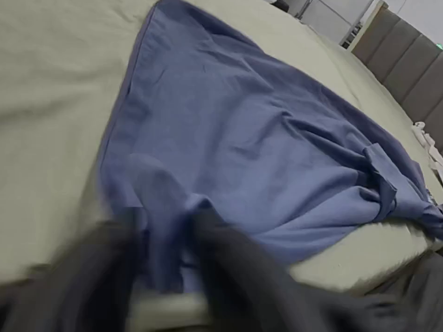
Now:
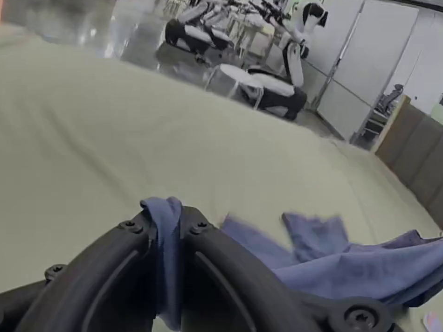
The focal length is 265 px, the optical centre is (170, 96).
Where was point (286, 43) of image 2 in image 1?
out of view
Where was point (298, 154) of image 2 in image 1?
[276, 17]
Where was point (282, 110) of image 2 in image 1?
hidden
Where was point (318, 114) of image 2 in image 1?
hidden
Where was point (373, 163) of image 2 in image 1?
[348, 55]
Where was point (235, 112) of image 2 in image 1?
out of view
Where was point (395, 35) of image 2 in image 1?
out of view
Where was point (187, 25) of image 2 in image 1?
out of view
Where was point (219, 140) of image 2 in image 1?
out of view
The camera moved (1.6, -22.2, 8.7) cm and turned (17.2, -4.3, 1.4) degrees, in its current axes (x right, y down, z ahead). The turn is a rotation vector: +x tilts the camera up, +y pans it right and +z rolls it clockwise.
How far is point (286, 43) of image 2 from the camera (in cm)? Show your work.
Match in image 1: out of view, so can't triangulate
Depth by eye ≈ 257.6 cm
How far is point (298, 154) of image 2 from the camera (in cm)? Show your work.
Match in image 1: (276, 17)
Lens distortion: too large to triangulate
Depth by eye ≈ 82.1 cm
